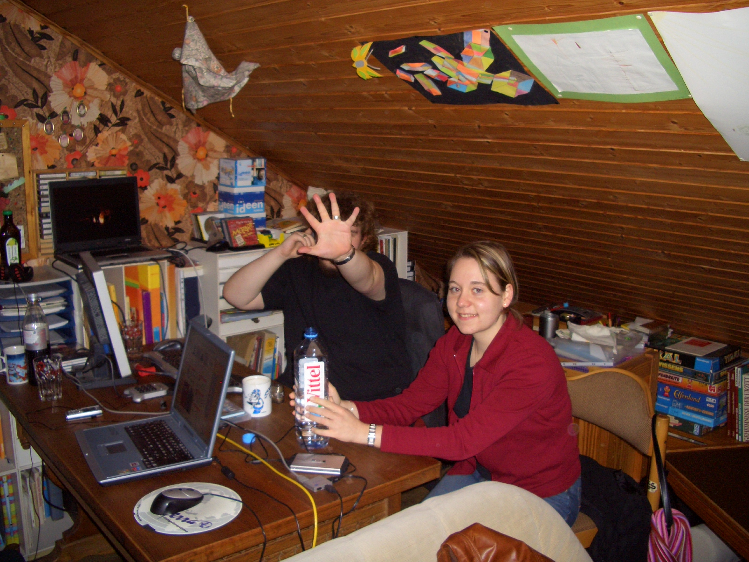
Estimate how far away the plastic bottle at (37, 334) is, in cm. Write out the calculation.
Edges: (28, 294), (36, 385)
True span across the line of sight: about 30.1 cm
Apparent span = sqrt((36 - 28)^2 + (385 - 294)^2) = 91 px
Focal length: about 760 px
Distance from the camera = focal length * true span / apparent span = 760 * 30.1 / 91 = 251.4 cm
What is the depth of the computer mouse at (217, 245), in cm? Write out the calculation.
Edges: (207, 245), (229, 245)
True span across the line of sight: about 8.4 cm
Apparent span = 229 - 207 = 22 px
Distance from the camera = focal length * true span / apparent span = 760 * 8.4 / 22 = 290.2 cm
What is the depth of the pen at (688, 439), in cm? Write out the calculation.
Edges: (667, 433), (705, 445)
True span across the line of sight: about 14.3 cm
Apparent span = sqrt((705 - 667)^2 + (445 - 433)^2) = 40 px
Distance from the camera = focal length * true span / apparent span = 760 * 14.3 / 40 = 271.7 cm
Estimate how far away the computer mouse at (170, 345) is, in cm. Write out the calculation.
Edges: (154, 346), (183, 344)
True span across the line of sight: about 11.0 cm
Apparent span = sqrt((183 - 154)^2 + (346 - 344)^2) = 29 px
Distance from the camera = focal length * true span / apparent span = 760 * 11.0 / 29 = 288.3 cm
